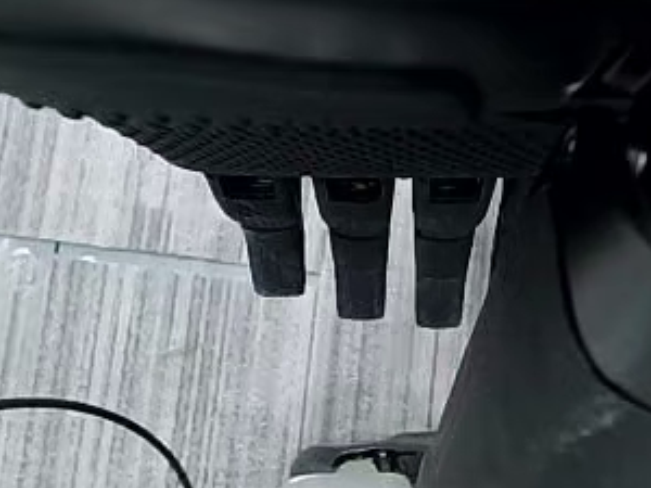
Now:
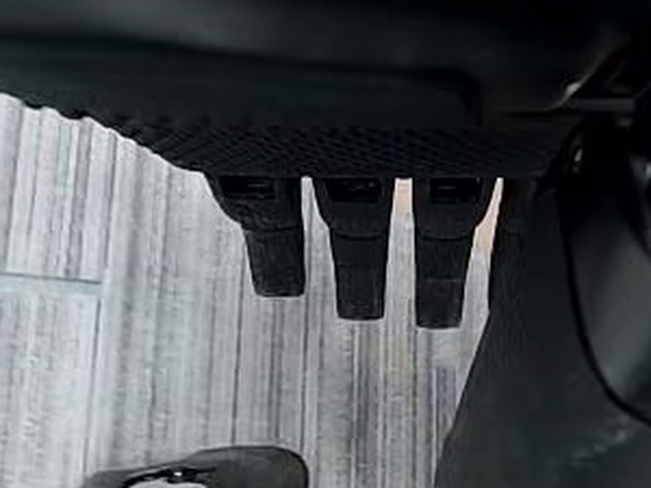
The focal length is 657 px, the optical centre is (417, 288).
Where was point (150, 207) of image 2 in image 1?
hidden
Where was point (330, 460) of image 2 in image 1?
hidden
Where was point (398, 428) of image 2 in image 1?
hidden
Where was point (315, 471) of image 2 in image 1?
hidden
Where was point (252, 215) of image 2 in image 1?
on the gripper
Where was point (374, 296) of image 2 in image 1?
on the gripper
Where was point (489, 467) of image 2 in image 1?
on the gripper
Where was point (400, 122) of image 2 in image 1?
on the gripper
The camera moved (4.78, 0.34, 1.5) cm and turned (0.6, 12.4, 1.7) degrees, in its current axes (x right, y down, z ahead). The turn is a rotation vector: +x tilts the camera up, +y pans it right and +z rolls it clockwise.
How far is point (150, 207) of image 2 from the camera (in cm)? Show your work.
Match in image 1: hidden, so can't triangulate
Depth by eye ≈ 59.2 cm
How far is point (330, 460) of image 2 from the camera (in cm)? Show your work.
Match in image 1: hidden, so can't triangulate
Depth by eye ≈ 60.3 cm
